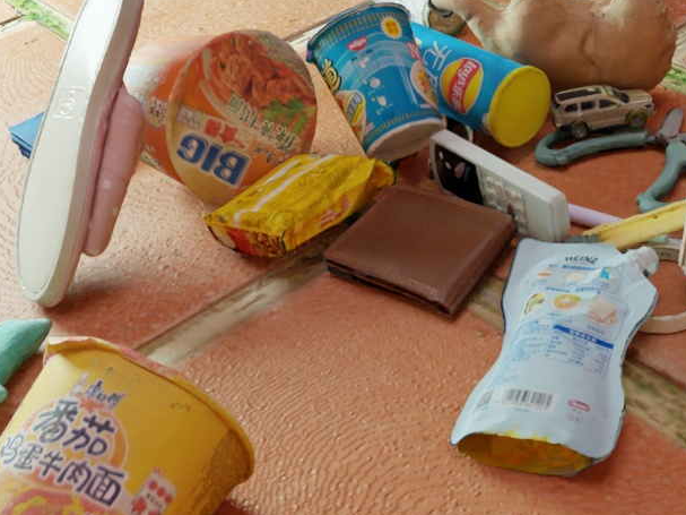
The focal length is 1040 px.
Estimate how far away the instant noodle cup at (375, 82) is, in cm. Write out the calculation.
Edge pixels: (340, 13), (424, 147)
Actual size ≈ 13.4 cm
Apparent size = √((424 - 340)² + (147 - 13)²) = 158 px
Distance from the camera = focal length × actual size / apparent size = 1040 × 13.4 / 158 = 88.2 cm
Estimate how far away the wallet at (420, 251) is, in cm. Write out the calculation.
Edge pixels: (324, 259), (516, 228)
Actual size ≈ 14.9 cm
Apparent size = √((516 - 324)² + (259 - 228)²) = 194 px
Distance from the camera = focal length × actual size / apparent size = 1040 × 14.9 / 194 = 79.9 cm
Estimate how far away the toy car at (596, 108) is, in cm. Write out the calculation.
Edge pixels: (551, 117), (652, 100)
Actual size ≈ 8.9 cm
Apparent size = √((652 - 551)² + (117 - 100)²) = 102 px
Distance from the camera = focal length × actual size / apparent size = 1040 × 8.9 / 102 = 90.7 cm
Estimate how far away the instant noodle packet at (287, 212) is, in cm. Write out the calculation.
Edge pixels: (229, 247), (366, 157)
Actual size ≈ 13.2 cm
Apparent size = √((366 - 229)² + (247 - 157)²) = 164 px
Distance from the camera = focal length × actual size / apparent size = 1040 × 13.2 / 164 = 83.7 cm
